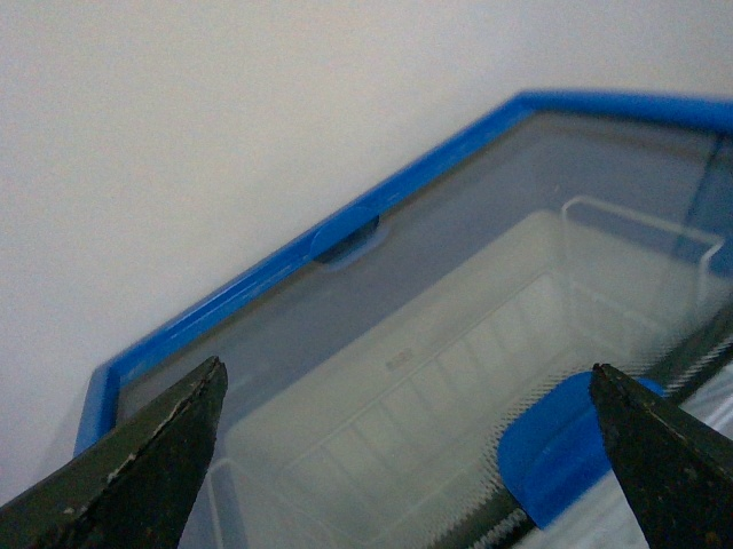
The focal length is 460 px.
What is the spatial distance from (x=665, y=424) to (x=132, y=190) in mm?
423

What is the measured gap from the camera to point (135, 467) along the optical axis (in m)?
0.07

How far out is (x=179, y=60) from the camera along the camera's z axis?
1.223 feet

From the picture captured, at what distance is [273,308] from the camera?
0.41 m

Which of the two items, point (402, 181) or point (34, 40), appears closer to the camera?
point (34, 40)

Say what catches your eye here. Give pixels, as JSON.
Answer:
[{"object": "blue lid handle", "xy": [561, 452]}]

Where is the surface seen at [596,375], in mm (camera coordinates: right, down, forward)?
(51, 21, 101)

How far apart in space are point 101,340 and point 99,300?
0.04m

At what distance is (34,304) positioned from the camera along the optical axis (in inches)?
15.77

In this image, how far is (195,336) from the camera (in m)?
0.41

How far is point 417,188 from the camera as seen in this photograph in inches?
19.56

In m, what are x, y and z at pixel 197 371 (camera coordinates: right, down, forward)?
(-0.034, 0.018, 0.092)

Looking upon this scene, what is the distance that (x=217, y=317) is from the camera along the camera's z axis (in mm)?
422

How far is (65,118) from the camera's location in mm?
358

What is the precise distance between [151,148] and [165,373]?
7.61 inches

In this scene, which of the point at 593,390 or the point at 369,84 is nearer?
the point at 593,390

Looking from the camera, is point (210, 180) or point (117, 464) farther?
point (210, 180)
